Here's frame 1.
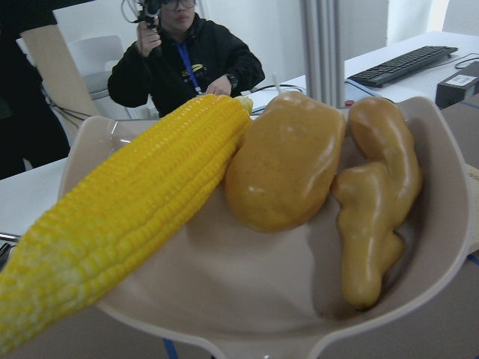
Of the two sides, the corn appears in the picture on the left.
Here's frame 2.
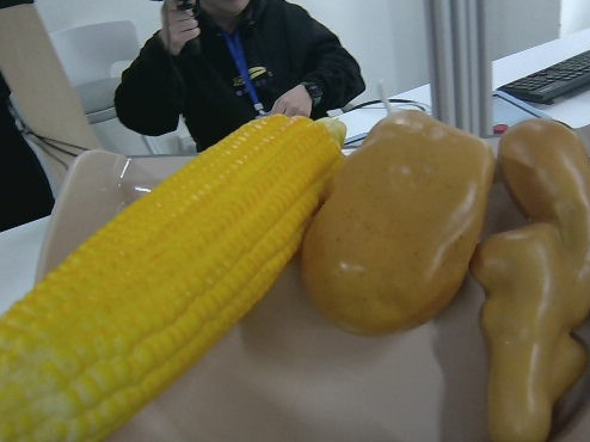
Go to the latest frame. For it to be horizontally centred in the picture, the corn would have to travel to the right.
